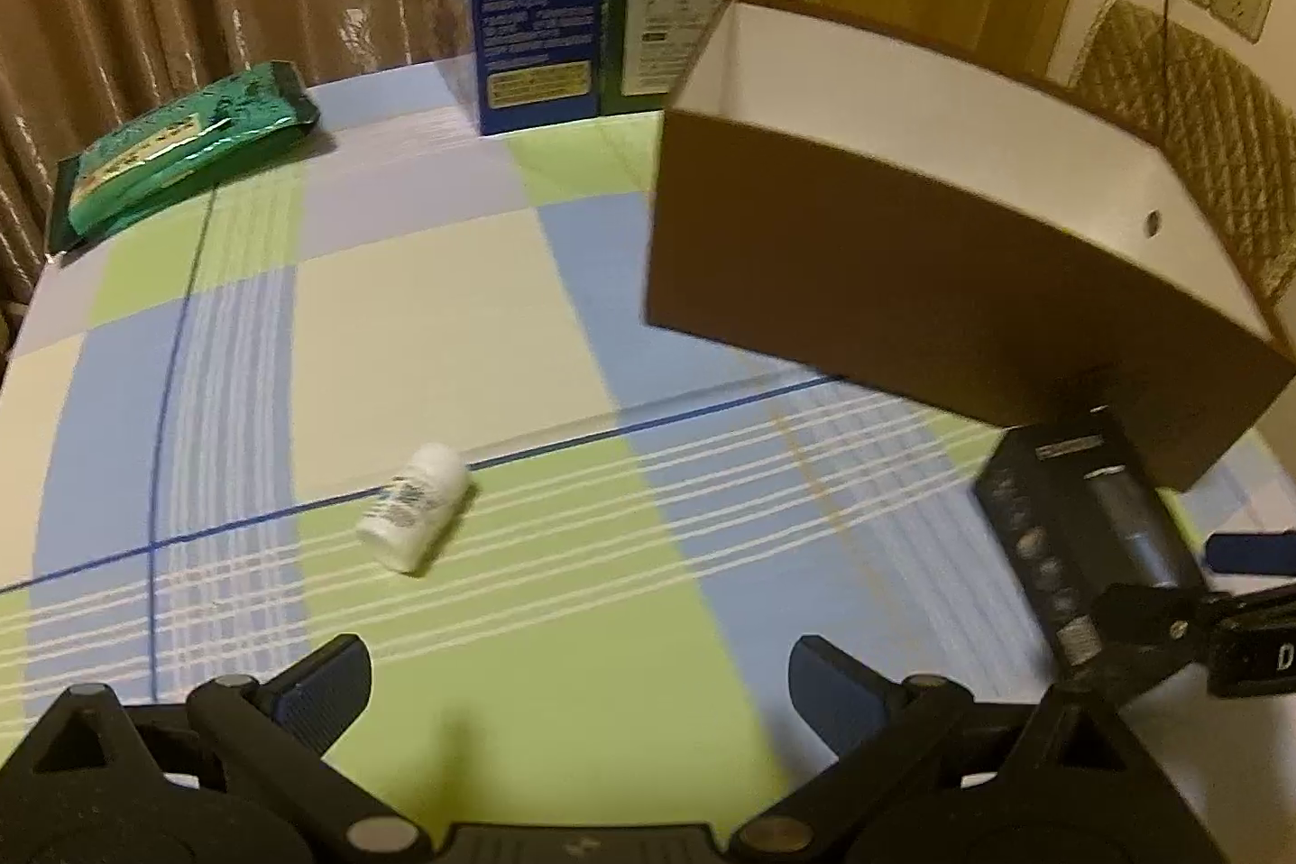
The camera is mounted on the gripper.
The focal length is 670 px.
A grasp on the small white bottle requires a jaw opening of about 3.0 centimetres.
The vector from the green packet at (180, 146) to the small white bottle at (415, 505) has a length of 35.2 centimetres.
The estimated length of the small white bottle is 5.2 centimetres.
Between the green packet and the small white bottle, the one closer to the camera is the small white bottle.
